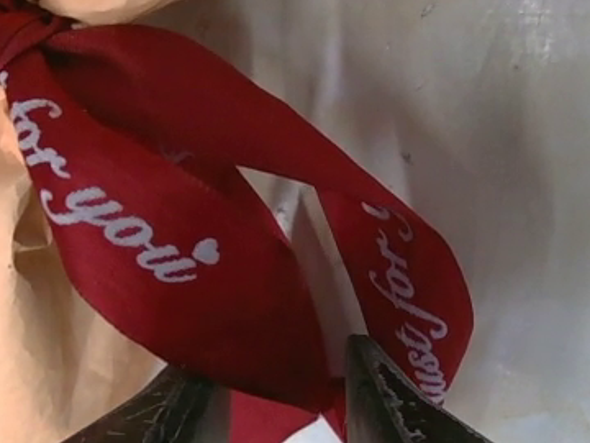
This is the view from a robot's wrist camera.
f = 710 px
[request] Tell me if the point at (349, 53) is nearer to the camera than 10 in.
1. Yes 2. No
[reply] 1
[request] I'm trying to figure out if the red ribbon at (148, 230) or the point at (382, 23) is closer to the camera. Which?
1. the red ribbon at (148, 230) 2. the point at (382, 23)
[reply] 1
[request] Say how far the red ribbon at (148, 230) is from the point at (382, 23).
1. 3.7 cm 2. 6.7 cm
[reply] 2
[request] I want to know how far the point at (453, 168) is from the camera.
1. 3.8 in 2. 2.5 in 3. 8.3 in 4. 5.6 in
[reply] 4
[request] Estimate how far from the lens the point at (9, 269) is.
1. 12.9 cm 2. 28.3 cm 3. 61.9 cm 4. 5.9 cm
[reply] 1
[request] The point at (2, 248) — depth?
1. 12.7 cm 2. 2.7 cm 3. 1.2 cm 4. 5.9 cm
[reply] 1
